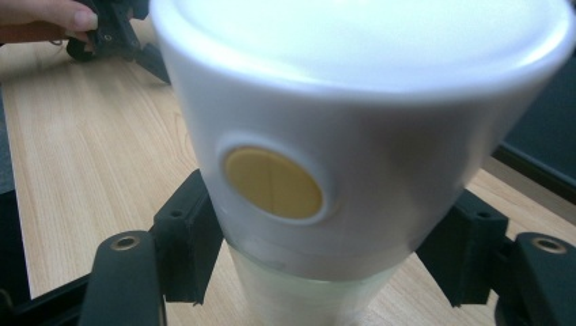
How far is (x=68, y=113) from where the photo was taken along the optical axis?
0.269m

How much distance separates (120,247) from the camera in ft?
0.201

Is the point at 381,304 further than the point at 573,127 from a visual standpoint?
No

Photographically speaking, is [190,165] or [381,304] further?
[190,165]

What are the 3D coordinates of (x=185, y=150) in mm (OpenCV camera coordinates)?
(-80, -10, 231)

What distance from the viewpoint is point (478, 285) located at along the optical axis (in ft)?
0.239

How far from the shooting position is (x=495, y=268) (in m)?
0.069

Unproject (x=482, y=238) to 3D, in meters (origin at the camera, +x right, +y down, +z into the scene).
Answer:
(0.045, 0.017, 0.068)

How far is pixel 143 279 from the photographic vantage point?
5.3cm

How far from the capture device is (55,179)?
21.6cm

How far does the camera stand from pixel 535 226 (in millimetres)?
178

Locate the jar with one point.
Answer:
[353,136]

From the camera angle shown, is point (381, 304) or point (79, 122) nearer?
point (381, 304)

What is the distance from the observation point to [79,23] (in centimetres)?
23.6

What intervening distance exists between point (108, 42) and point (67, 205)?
5.50 inches

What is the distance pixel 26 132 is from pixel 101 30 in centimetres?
10.9

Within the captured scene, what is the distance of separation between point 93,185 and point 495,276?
238mm

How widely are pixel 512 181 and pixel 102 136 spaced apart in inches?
12.41
